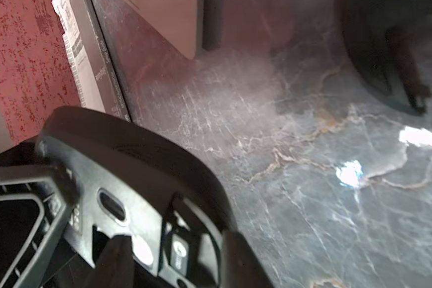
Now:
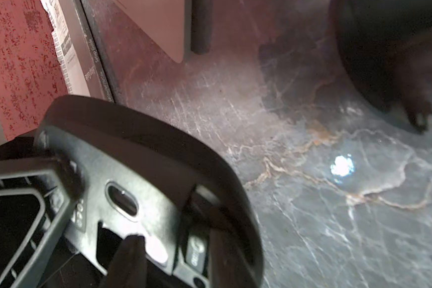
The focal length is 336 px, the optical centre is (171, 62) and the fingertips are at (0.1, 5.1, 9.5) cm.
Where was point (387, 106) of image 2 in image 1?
[389, 91]
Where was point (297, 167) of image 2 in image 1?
[305, 155]
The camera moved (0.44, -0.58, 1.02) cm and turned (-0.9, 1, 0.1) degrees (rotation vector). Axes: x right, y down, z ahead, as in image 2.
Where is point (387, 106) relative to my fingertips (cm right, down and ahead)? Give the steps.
Match in image 1: (389, 91)
Lens distortion: small
With the camera's turn undone = (389, 91) rotated by (0.9, -1, -0.1) degrees = (381, 85)
Parallax in y = 85 - 106 = -21 px
Pixels from centre = 85 - 62 = 23 px
Depth = (focal length * move down - pixels from centre * move ahead) / parallax = (336 * (-0.58) - 23 * 1.02) / (-21) = (-194.88 - 23.46) / (-21) = -218.34 / (-21) = 10.4 cm
Right of the camera = (x - centre x) * depth / focal length = (387 - 171) * 10.4 / 336 = 6.7 cm
Down from the camera = (y - centre y) * depth / focal length = (106 - 62) * 10.4 / 336 = 1.4 cm
Offset = (right, down, depth) - fingertips = (6.7, 1.4, 10.4) - (0.1, 5.1, 9.5) = (6.6, -3.7, 0.9) cm
If I closed now, would that point be between the fingertips? no
